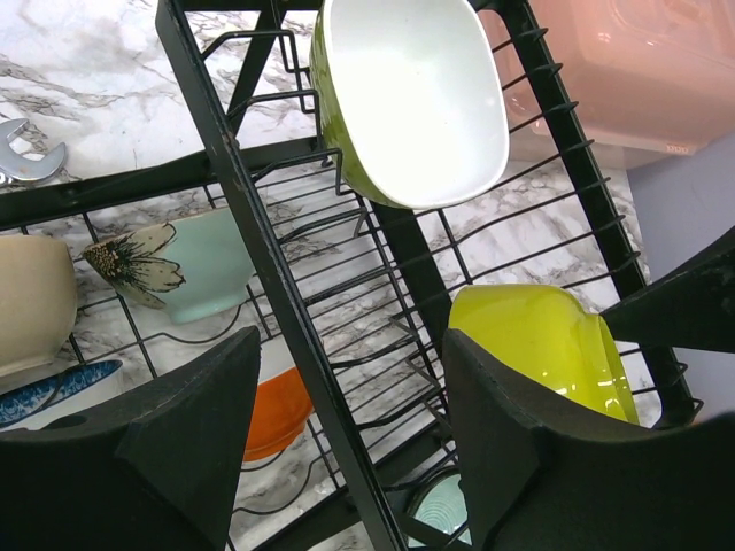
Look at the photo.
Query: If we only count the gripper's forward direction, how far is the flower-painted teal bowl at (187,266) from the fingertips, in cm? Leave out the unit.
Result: 9.4
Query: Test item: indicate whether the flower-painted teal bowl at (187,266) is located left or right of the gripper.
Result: left
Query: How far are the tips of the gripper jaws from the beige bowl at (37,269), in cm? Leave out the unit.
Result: 19.6
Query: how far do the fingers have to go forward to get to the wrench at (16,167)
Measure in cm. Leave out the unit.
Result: 18.8
